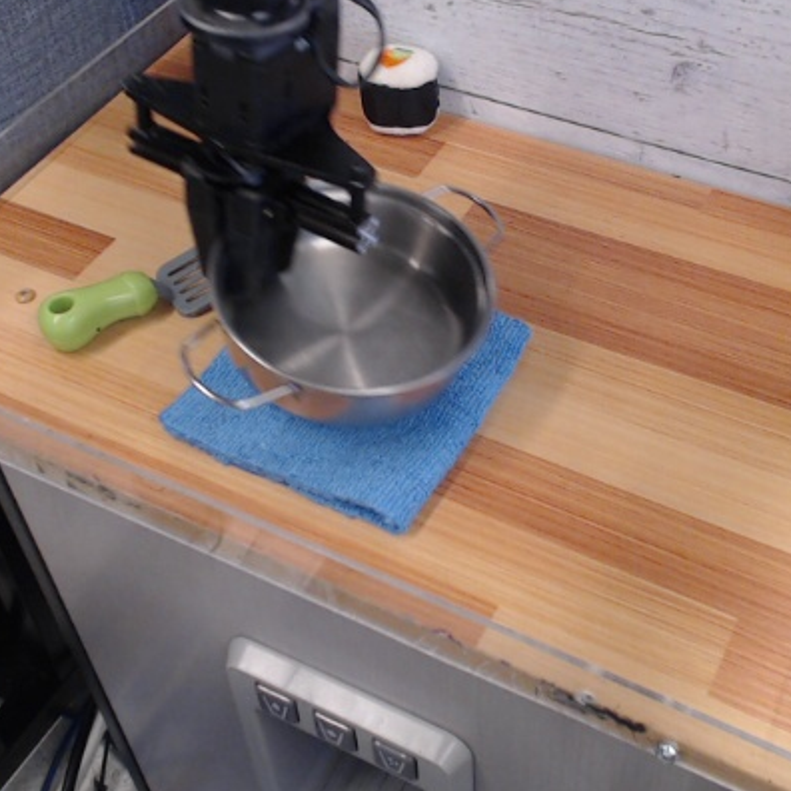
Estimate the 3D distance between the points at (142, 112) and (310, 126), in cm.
6.6
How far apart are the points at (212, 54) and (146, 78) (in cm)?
5.5
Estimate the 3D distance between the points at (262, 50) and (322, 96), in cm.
4.3
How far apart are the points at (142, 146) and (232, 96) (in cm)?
6.3
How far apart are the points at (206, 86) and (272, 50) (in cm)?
2.8
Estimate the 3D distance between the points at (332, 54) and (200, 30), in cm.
5.6
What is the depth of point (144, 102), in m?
0.426
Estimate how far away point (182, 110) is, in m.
0.418
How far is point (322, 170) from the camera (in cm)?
39.5
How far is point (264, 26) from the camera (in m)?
0.373
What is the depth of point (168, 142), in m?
0.436
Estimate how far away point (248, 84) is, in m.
0.388
